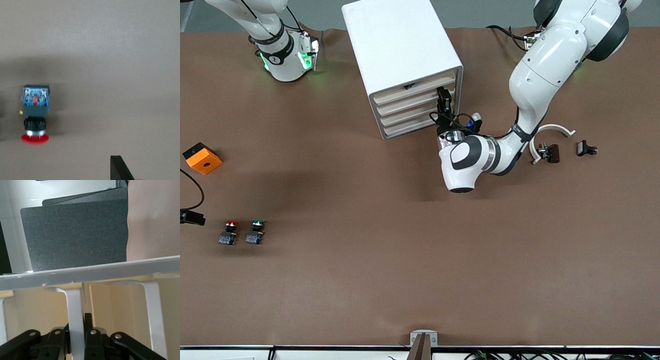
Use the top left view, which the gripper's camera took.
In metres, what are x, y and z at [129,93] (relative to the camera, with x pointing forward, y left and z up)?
(0.312, -0.056, -0.004)

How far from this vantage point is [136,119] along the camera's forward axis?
0.321 metres

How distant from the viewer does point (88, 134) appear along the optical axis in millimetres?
316

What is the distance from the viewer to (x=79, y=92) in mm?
302

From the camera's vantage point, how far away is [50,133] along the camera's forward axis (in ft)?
1.011

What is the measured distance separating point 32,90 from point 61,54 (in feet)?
0.215

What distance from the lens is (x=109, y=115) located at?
1.032ft

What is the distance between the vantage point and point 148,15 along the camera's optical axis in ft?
0.969

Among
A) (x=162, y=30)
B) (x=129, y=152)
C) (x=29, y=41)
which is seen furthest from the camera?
(x=129, y=152)

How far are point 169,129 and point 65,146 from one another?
0.517 feet

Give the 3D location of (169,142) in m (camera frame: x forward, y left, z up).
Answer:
(0.335, -0.119, -0.080)

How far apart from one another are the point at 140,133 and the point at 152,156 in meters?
0.043

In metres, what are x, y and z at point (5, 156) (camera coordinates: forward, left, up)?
(0.304, 0.129, -0.101)

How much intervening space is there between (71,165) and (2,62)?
0.186m

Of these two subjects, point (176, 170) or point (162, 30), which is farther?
point (176, 170)

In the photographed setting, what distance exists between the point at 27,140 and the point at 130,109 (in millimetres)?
155

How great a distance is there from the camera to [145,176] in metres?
0.341

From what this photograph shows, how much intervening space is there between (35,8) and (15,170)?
0.789 feet

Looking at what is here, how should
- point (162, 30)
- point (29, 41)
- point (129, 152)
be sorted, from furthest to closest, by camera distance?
point (129, 152), point (162, 30), point (29, 41)

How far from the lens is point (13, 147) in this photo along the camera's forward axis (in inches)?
11.97

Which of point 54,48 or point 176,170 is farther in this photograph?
point 176,170

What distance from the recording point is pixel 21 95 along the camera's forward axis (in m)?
0.292

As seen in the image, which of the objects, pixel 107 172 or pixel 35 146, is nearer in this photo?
pixel 35 146
